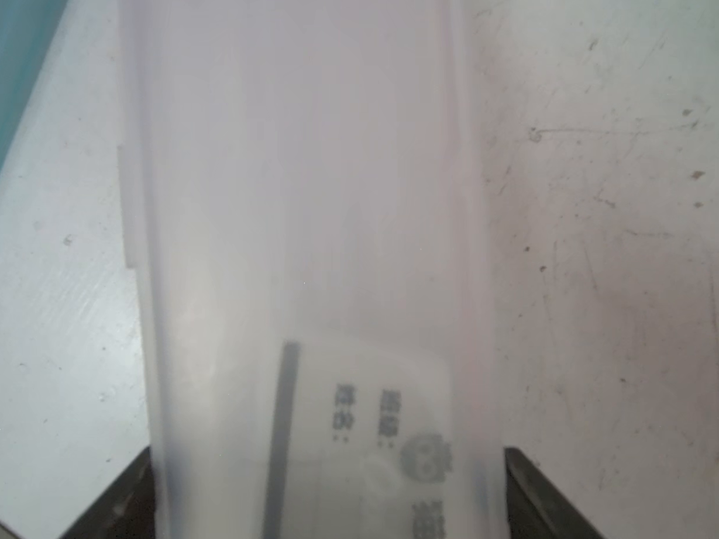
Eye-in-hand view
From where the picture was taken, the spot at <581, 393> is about 14 cm away.
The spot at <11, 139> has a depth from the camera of 13 cm.
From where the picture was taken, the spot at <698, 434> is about 14 cm away.
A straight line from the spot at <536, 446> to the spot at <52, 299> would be 17 cm long.
